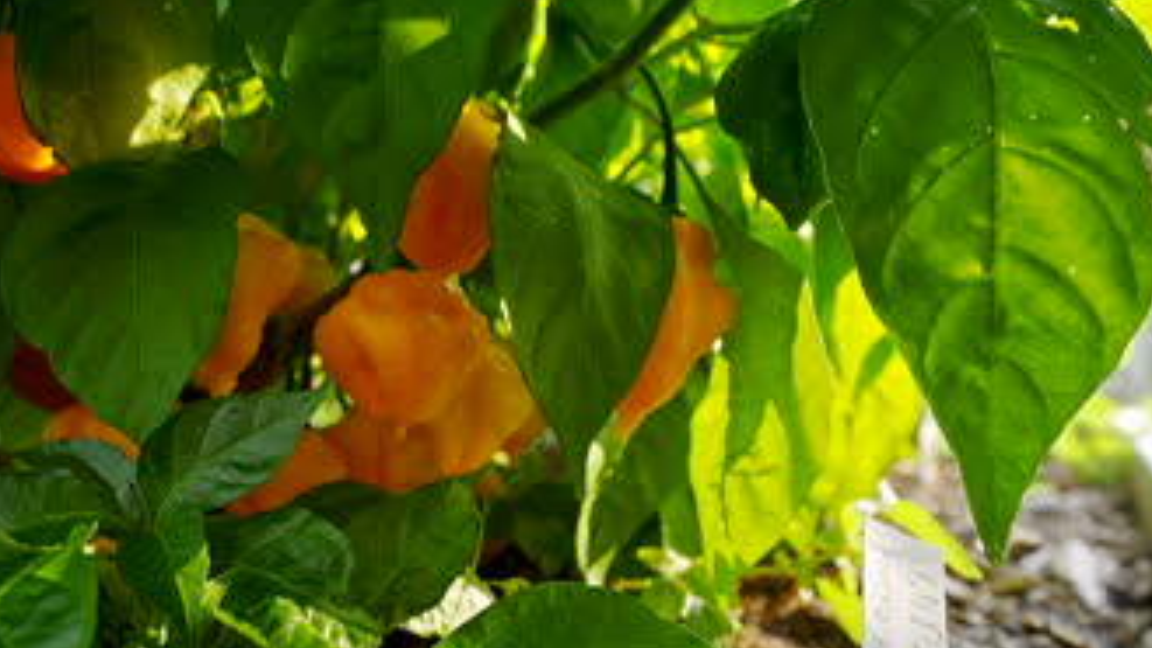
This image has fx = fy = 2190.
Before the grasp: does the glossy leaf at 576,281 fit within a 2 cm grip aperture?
Nope

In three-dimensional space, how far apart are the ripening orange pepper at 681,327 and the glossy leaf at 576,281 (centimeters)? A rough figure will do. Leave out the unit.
6

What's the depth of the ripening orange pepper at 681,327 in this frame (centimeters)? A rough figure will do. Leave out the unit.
54

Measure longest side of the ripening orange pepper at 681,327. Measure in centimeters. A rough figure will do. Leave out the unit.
5

